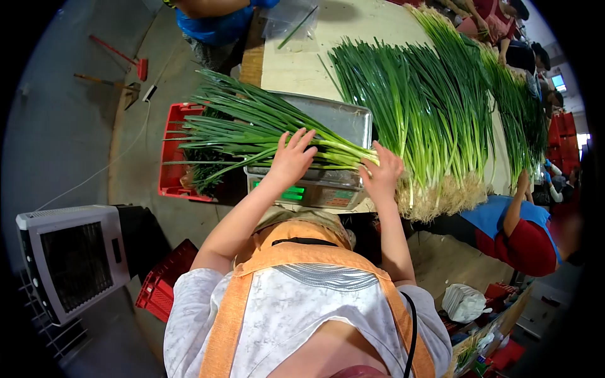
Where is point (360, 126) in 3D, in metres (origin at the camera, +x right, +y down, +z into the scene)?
(0.181, -0.178, 0.528)

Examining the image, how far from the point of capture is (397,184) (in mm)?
622

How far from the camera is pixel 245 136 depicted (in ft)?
1.550

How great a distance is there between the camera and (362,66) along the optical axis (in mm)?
610

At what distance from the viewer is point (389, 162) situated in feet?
1.361

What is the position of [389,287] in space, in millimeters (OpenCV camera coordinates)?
(132, 143, 230)

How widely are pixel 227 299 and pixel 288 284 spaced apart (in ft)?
0.256

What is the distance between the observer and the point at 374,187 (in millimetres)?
420

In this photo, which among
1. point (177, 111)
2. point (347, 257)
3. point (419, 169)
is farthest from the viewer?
point (177, 111)

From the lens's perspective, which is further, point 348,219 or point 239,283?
point 348,219

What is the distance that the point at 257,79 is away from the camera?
63.6 centimetres

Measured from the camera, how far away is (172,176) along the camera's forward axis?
3.840 feet

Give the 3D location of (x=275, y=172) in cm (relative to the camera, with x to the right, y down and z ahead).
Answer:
(-4.9, -3.2, 41.7)

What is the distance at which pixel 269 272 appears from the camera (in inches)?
8.92

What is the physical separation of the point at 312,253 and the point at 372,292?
0.333 ft

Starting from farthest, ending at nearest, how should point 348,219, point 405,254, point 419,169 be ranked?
point 348,219 → point 419,169 → point 405,254

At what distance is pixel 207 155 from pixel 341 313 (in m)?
0.938

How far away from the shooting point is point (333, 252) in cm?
27.2

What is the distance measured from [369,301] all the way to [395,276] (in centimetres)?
21.3

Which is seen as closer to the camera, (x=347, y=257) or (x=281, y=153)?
(x=347, y=257)

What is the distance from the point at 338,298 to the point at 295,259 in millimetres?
76

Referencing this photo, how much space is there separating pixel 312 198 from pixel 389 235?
0.861 ft

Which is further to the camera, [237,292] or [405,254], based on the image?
[405,254]
